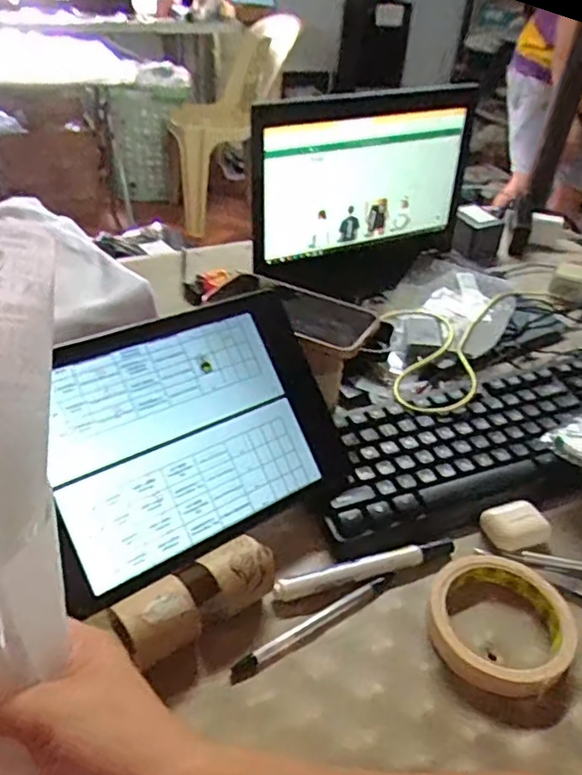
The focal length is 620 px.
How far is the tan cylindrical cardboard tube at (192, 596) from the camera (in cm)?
39.9
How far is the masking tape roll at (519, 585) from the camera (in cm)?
41.7
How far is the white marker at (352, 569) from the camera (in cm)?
45.0
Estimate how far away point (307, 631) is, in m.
0.412
